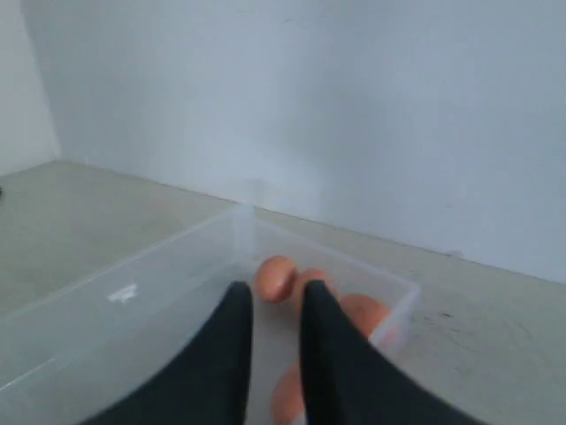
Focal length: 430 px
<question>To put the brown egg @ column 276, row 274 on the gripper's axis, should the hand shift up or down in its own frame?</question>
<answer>In the gripper's frame, the vertical direction toward the brown egg @ column 276, row 274 is down.</answer>
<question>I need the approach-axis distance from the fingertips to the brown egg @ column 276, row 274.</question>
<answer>For the fingertips to be even with the brown egg @ column 276, row 274, the arm must advance 11.4 inches.</answer>
